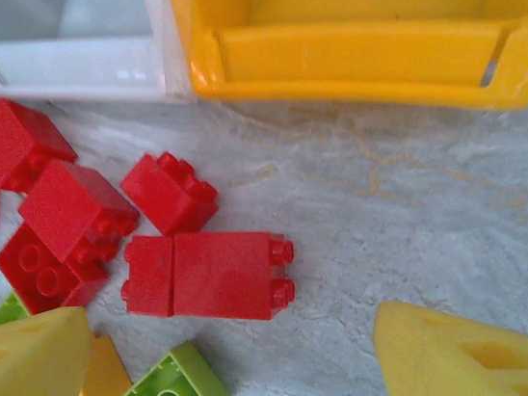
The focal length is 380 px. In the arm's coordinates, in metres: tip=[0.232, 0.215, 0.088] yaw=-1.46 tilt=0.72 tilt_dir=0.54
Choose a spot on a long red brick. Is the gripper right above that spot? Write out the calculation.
Long red brick: pixel (207, 277)
Spot straight below the gripper: (274, 302)
Gap right in the picture: about -0.024 m
Gap up in the picture: about 0.009 m
Picture right, in the arm's axes = (cos(yaw), sin(yaw)) = (cos(-1.46), sin(-1.46)) = (0.111, -0.994)
Picture up, in the arm's axes = (-sin(yaw), cos(yaw)) = (0.994, 0.111)
Move = gap right * picture right + gap up * picture up = -0.024 * (0.111, -0.994) + 0.009 * (0.994, 0.111) = (0.006, 0.025) m
New position = tip + move = (0.232, 0.215) + (0.006, 0.025) = (0.238, 0.240) m
Distance to move = sqrt(0.006^2 + 0.025^2) = 0.026 m
Lined up (within 0.02 m)? 0.026 >= 0.02, so no
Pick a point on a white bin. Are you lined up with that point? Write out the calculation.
White bin: pixel (72, 65)
Spot straight below the gripper: (274, 302)
Gap right in the picture: about -0.084 m
Gap up in the picture: about 0.102 m
Picture right, in the arm's axes = (cos(yaw), sin(yaw)) = (cos(-1.46), sin(-1.46)) = (0.111, -0.994)
Picture up, in the arm's axes = (-sin(yaw), cos(yaw)) = (0.994, 0.111)
Move = gap right * picture right + gap up * picture up = -0.084 * (0.111, -0.994) + 0.102 * (0.994, 0.111) = (0.092, 0.095) m
New position = tip + move = (0.232, 0.215) + (0.092, 0.095) = (0.324, 0.310) m
Distance to move = sqrt(0.092^2 + 0.095^2) = 0.132 m
Lined up (within 0.02 m)? 0.132 >= 0.02, so no
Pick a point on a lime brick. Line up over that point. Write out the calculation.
Lime brick: pixel (173, 387)
Spot straight below the gripper: (274, 302)
Gap right in the picture: about -0.044 m
Gap up in the picture: about -0.035 m
Picture right, in the arm's axes = (cos(yaw), sin(yaw)) = (cos(-1.46), sin(-1.46)) = (0.111, -0.994)
Picture up, in the arm's axes = (-sin(yaw), cos(yaw)) = (0.994, 0.111)
Move = gap right * picture right + gap up * picture up = -0.044 * (0.111, -0.994) + (-0.035) * (0.994, 0.111) = (-0.040, 0.040) m
New position = tip + move = (0.232, 0.215) + (-0.040, 0.040) = (0.192, 0.255) m
Distance to move = sqrt((-0.040)^2 + 0.040^2) = 0.057 m
Lined up already (within 0.02 m)? 0.057 >= 0.02, so no
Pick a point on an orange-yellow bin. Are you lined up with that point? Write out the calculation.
Orange-yellow bin: pixel (352, 55)
Spot straight below the gripper: (274, 302)
Gap right in the picture: about 0.034 m
Gap up in the picture: about 0.084 m
Picture right, in the arm's axes = (cos(yaw), sin(yaw)) = (cos(-1.46), sin(-1.46)) = (0.111, -0.994)
Picture up, in the arm's axes = (-sin(yaw), cos(yaw)) = (0.994, 0.111)
Move = gap right * picture right + gap up * picture up = 0.034 * (0.111, -0.994) + 0.084 * (0.994, 0.111) = (0.087, -0.024) m
New position = tip + move = (0.232, 0.215) + (0.087, -0.024) = (0.319, 0.191) m
Distance to move = sqrt(0.087^2 + (-0.024)^2) = 0.090 m
Lined up (within 0.02 m)? 0.090 >= 0.02, so no
